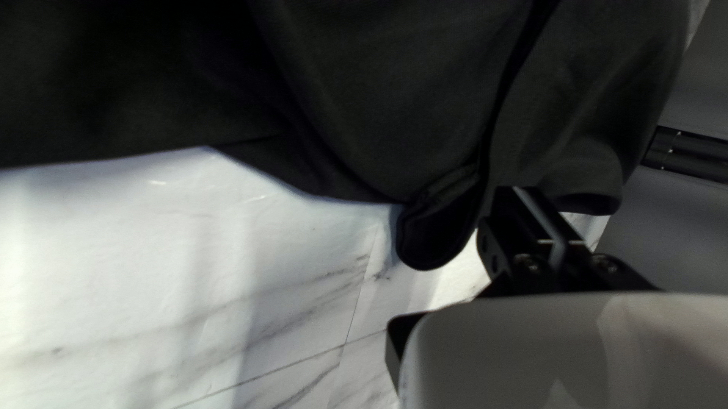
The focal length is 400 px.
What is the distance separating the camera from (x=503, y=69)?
166 mm

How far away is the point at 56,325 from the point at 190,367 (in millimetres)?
52

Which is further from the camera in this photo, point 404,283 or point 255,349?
point 404,283

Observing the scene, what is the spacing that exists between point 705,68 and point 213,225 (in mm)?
601

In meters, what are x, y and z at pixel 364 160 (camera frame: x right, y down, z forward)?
(0.004, -0.017, 0.144)

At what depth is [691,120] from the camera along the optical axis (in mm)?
486

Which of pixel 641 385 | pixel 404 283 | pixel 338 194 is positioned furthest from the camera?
pixel 404 283

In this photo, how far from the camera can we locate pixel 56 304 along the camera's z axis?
111 millimetres

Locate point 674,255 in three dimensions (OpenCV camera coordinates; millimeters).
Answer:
(406, 62, 503)

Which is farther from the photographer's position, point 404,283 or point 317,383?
point 404,283

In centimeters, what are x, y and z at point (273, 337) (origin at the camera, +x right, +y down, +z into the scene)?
(-3.5, 5.8, 17.6)

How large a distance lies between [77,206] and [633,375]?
0.418 ft

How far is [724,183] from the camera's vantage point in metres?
0.46

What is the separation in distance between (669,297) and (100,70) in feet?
0.41

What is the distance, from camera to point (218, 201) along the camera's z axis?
0.435ft

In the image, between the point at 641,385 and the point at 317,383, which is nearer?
the point at 641,385

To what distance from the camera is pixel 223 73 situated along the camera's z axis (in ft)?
0.36

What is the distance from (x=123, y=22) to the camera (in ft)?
0.27

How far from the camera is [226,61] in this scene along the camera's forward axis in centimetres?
10.7

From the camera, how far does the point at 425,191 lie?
177 mm

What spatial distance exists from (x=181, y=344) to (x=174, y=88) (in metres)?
0.09

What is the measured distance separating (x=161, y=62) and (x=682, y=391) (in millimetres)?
121

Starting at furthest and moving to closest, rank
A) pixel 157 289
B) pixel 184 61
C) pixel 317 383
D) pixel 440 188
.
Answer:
pixel 317 383
pixel 440 188
pixel 157 289
pixel 184 61
